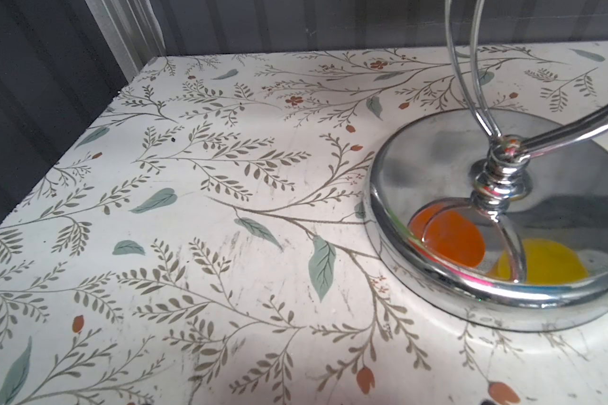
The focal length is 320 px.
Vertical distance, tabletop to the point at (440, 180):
0.022 m
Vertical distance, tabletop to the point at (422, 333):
0.000 m
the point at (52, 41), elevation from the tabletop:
0.046 m
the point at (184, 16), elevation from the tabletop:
0.022 m
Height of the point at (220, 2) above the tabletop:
0.033 m
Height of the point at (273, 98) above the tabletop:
0.000 m
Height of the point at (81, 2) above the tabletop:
0.057 m
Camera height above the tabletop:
0.150 m
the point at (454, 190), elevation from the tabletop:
0.022 m
